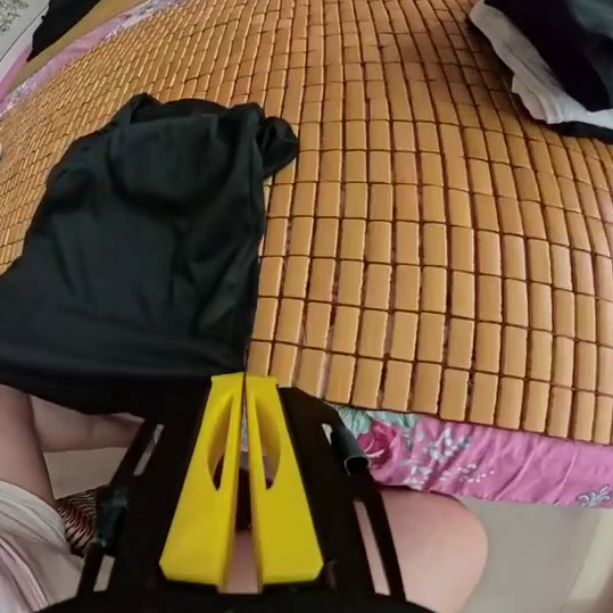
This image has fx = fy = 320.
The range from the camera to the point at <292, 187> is 32.6 cm.
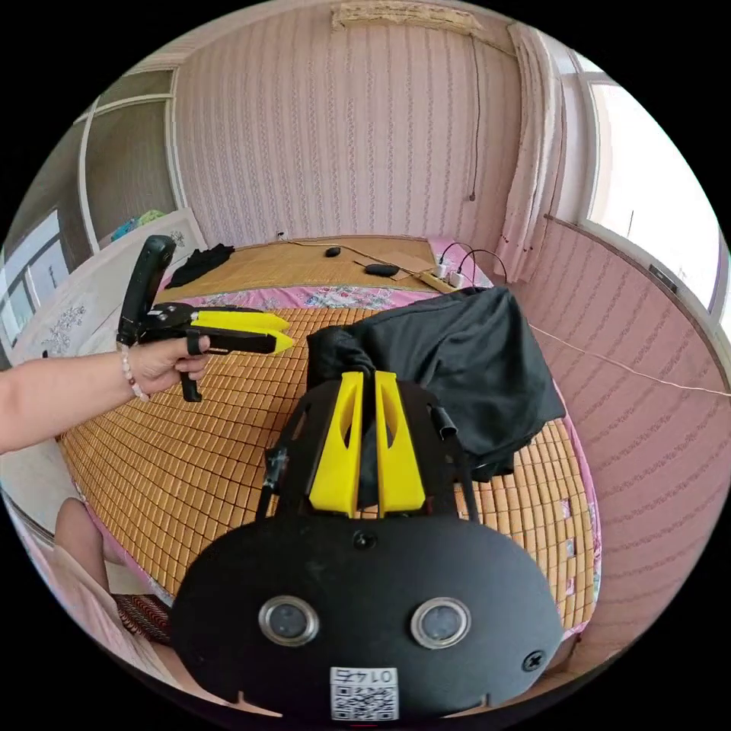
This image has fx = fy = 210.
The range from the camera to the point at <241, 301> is 82.1 cm.
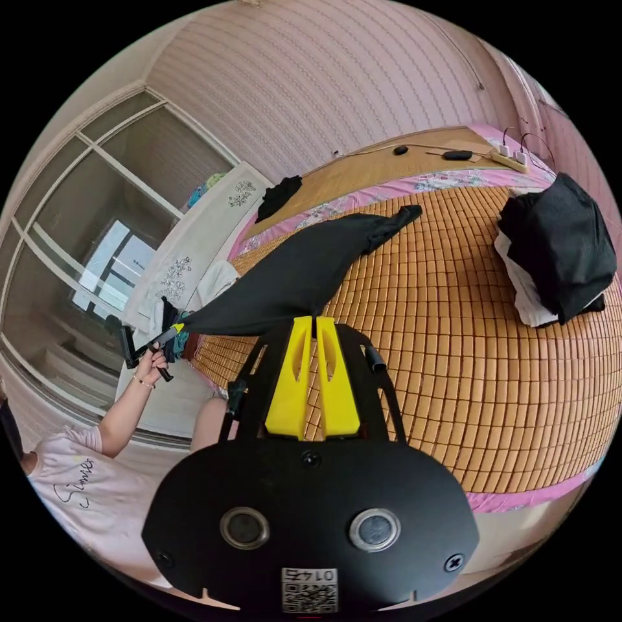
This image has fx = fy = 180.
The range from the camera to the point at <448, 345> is 28.1 cm.
